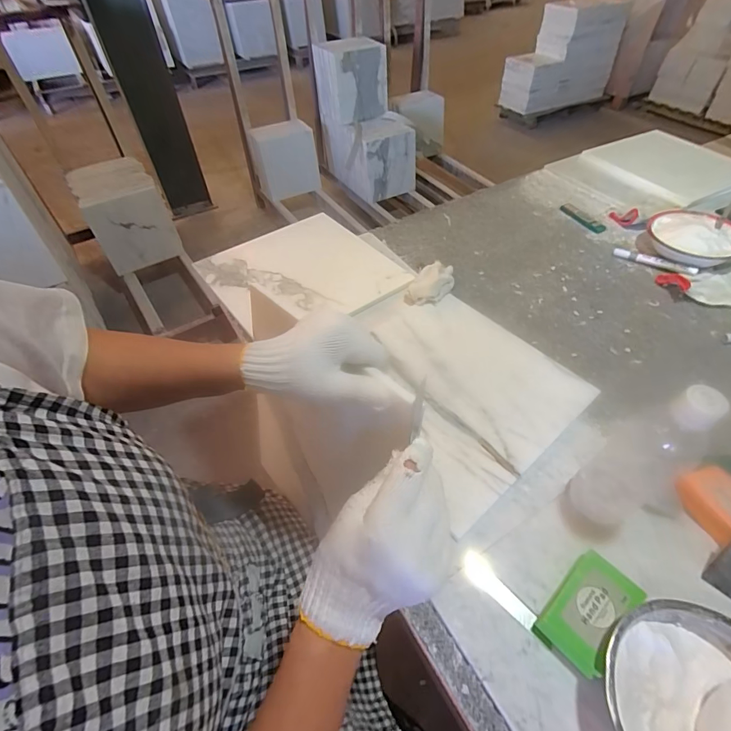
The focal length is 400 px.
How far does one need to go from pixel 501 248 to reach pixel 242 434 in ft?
3.595

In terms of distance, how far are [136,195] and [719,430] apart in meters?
1.996

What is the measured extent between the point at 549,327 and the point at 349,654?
57.7cm

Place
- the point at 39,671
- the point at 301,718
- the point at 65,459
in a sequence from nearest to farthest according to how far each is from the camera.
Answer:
1. the point at 39,671
2. the point at 65,459
3. the point at 301,718

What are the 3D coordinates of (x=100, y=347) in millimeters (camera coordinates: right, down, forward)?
(-240, -16, 362)

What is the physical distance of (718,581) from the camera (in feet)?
1.335

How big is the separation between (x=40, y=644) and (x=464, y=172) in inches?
103.79

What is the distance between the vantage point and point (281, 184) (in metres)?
2.176

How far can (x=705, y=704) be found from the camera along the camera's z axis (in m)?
0.334

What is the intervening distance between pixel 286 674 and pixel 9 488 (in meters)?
0.202

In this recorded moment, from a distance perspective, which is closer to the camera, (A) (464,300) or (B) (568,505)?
(B) (568,505)

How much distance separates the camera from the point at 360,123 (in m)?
2.032

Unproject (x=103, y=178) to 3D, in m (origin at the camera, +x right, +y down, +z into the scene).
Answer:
(-1.127, -0.802, 1.723)

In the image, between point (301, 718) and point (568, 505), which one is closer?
point (301, 718)

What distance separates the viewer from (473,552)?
1.424 feet

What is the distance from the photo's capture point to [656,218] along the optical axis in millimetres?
803

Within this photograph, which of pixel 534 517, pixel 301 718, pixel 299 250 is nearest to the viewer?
pixel 301 718

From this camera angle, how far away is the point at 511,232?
2.764ft

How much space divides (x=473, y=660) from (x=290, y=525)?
0.854 feet

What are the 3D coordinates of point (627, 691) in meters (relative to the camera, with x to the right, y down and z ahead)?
(0.221, 0.274, 0.333)

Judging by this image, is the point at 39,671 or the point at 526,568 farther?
the point at 526,568

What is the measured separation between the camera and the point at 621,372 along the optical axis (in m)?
0.599

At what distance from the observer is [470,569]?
1.389ft
